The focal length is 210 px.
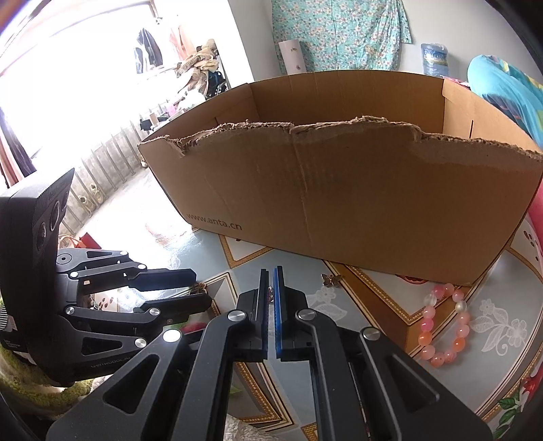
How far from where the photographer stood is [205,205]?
0.177m

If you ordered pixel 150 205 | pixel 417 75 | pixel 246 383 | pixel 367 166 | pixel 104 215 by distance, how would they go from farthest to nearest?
pixel 104 215 → pixel 150 205 → pixel 417 75 → pixel 246 383 → pixel 367 166

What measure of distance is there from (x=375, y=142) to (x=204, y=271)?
0.170 meters

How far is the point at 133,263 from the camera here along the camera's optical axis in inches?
5.53

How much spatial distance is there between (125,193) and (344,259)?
2.165 m

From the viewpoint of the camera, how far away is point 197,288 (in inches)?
6.79

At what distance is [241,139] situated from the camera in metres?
0.104

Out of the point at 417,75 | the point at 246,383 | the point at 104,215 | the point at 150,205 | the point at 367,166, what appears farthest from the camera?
the point at 104,215

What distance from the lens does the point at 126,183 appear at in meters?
1.904

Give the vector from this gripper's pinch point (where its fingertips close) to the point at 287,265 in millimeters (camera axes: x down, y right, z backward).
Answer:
(-4, 14, -38)

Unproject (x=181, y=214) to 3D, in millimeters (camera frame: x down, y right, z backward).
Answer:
(-12, -98, -219)

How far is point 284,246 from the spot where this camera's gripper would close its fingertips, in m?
0.046

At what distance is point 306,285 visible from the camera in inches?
5.89

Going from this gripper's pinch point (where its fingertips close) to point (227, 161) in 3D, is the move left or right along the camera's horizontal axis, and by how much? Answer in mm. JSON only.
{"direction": "left", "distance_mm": 26}

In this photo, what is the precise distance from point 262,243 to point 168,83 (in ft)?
9.606

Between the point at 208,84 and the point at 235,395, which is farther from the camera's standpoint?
the point at 208,84

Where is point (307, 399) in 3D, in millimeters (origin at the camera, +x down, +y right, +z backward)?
(106, 24, -92)

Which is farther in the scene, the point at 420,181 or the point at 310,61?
the point at 310,61

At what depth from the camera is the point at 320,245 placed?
0.147 metres

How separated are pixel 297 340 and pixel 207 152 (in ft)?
0.380

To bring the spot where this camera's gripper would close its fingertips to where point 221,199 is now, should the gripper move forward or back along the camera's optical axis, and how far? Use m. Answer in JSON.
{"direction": "forward", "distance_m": 0.028}

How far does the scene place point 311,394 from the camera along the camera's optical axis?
9.4cm

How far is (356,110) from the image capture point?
9.65 inches

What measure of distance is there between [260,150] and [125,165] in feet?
8.543

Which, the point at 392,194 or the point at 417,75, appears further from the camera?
the point at 417,75

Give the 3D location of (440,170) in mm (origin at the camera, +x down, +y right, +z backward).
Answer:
(-24, 74, -66)
